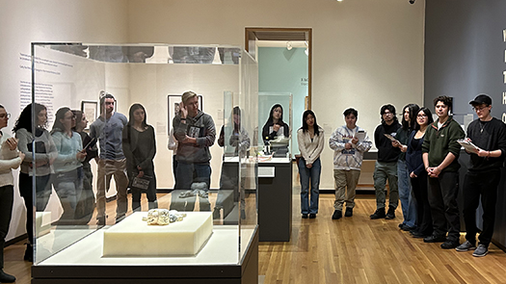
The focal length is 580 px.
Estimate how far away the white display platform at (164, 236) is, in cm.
204.1
